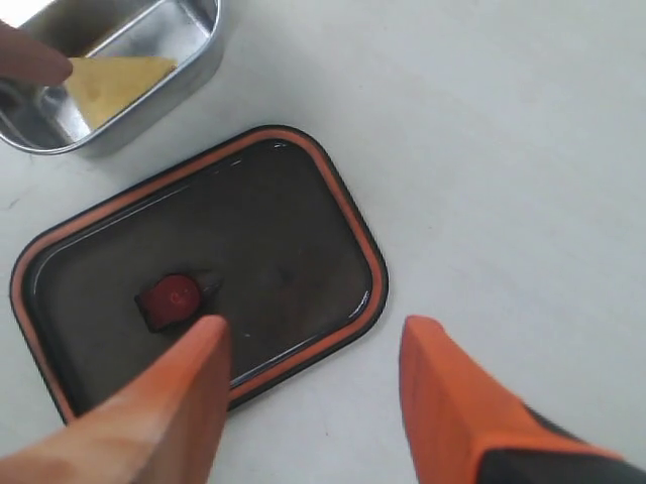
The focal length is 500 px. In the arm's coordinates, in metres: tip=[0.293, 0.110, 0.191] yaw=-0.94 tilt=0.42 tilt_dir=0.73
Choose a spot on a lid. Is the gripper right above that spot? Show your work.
Lid: pixel (249, 234)
Going straight down, the gripper lands at: (327, 287)
Gap right in the picture ≈ -0.052 m
Gap up in the picture ≈ 0.034 m
Picture right, in the arm's axes = (cos(yaw), sin(yaw)) = (cos(-0.94), sin(-0.94)) = (0.590, -0.808)
Picture up, in the arm's axes = (-sin(yaw), cos(yaw)) = (0.808, 0.590)
Move = gap right · picture right + gap up · picture up = -0.052 · (0.590, -0.808) + 0.034 · (0.808, 0.590) = (-0.003, 0.062) m
New position = tip + move = (0.293, 0.110) + (-0.003, 0.062) = (0.290, 0.172) m
Length of the move = √((-0.003)² + 0.062²) = 0.062 m
Lined up (within 0.02 m)? 0.062 ≥ 0.02, so no
